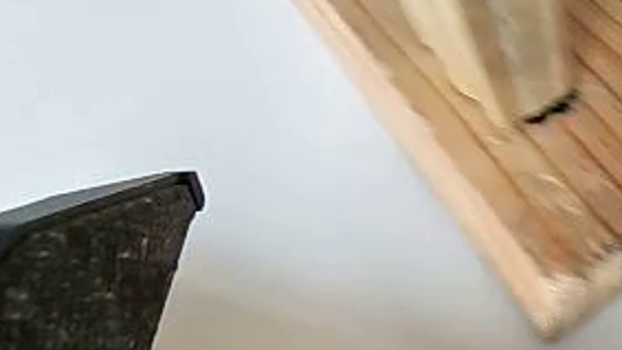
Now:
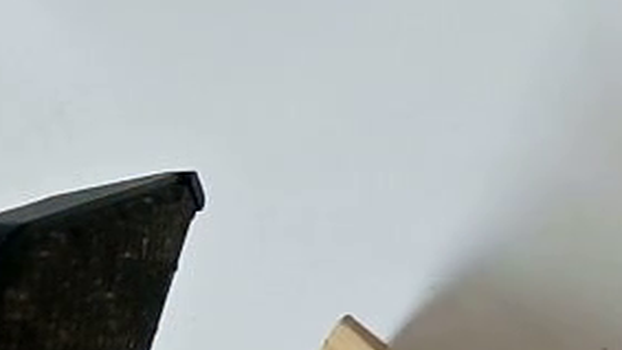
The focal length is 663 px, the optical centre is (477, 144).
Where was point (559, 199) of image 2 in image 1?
[217, 162]
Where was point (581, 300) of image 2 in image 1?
[240, 239]
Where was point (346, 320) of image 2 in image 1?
hidden
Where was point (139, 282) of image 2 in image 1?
on the gripper
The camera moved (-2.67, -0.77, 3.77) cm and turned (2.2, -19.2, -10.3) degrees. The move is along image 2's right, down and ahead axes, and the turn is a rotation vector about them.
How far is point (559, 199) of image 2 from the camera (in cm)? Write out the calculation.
In image 1: (217, 162)
Lens distortion: small
Without the rotation = (217, 162) rotated by (-2.2, 19.2, 10.3) degrees = (449, 161)
Disparity in x = 449 - 559 = -110 px
Pixels from centre = 449 - 477 = -28 px
Depth = (focal length * move right - pixels from centre * move ahead) / disparity = (663 * (-2.67) - (-28) * 3.77) / (-110) = (-1770.21 - (-105.56)) / (-110) = -1664.65 / (-110) = 15.1 cm
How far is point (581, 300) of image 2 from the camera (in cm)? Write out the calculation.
In image 1: (240, 239)
Lens distortion: small
Without the rotation = (240, 239) rotated by (-2.2, 19.2, 10.3) degrees = (456, 236)
Disparity in x = 456 - 581 = -125 px
Pixels from centre = 456 - 477 = -21 px
Depth = (focal length * move right - pixels from centre * move ahead) / disparity = (663 * (-2.67) - (-21) * 3.77) / (-125) = (-1770.21 - (-79.17)) / (-125) = -1691.04 / (-125) = 13.5 cm
